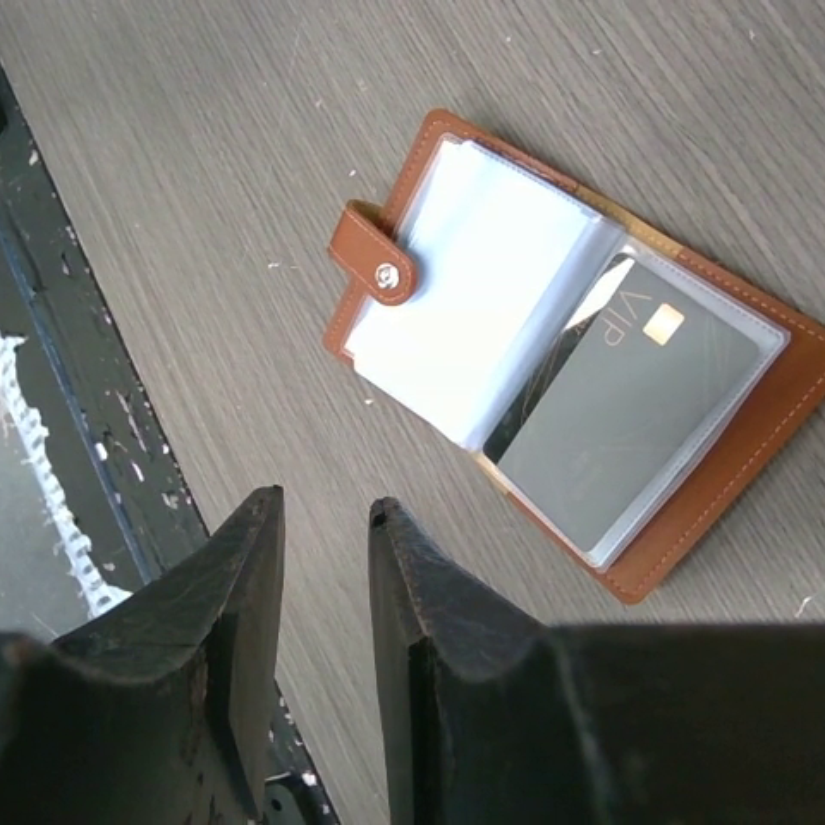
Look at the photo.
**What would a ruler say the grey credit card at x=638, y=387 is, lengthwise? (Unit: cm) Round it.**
9 centimetres

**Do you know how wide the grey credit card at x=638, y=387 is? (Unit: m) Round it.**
0.06 metres

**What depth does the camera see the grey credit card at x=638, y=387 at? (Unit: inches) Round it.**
9 inches

